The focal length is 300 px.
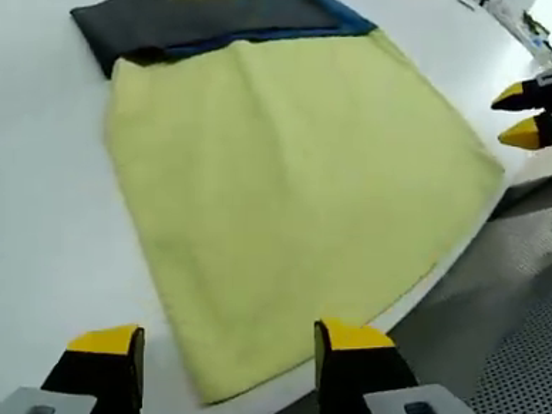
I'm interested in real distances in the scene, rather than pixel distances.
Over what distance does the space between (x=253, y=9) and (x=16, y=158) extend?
288mm

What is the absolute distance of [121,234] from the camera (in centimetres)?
14.9

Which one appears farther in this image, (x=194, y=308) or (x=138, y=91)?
(x=138, y=91)

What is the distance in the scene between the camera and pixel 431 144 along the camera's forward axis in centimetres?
26.1

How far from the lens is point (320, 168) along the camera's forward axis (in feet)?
0.678

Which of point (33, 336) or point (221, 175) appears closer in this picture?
point (33, 336)

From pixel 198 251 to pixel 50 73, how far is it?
20.5 cm

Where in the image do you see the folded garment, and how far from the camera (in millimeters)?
(205, 10), 268 millimeters

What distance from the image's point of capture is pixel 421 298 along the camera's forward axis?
0.180 meters

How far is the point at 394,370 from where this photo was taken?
3.00 inches

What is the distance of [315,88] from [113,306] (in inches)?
8.92

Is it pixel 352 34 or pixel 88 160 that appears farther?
pixel 352 34

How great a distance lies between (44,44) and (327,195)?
30.0cm

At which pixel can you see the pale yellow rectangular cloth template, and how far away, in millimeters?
[290, 178], 196 millimeters

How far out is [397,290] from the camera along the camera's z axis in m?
0.178

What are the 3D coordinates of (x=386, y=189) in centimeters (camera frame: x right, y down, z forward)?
(8.3, -1.2, 21.5)

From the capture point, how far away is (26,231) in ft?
0.428

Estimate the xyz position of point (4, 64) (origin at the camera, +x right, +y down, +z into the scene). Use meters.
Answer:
(-0.257, -0.138, 0.178)

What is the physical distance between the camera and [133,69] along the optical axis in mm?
202
